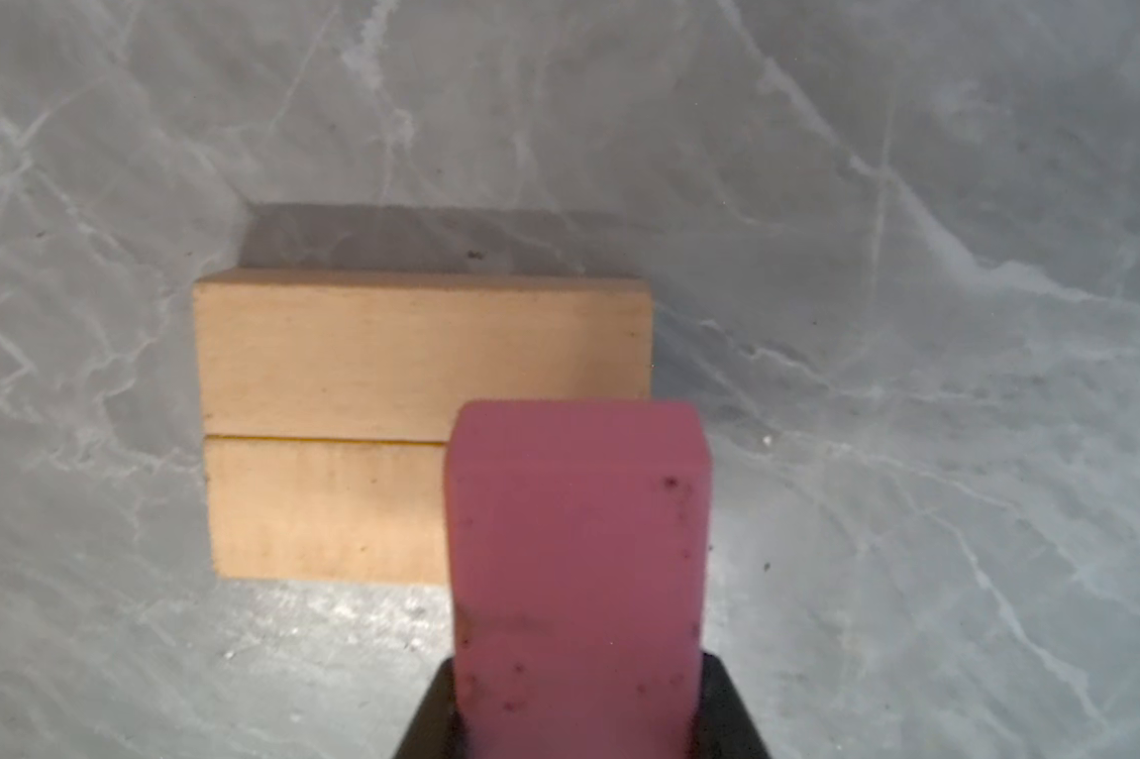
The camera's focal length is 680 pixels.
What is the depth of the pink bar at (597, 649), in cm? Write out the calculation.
Physical size ≈ 2.8 cm
Edges: (455, 649), (700, 649)
Size in pixels = 700 − 455 = 245 px
Distance from the camera = focal length × physical size / size in pixels = 680 × 2.8 / 245 = 7.8 cm
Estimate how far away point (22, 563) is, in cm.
13.5
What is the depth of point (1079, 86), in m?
0.117
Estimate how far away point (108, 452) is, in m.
0.131
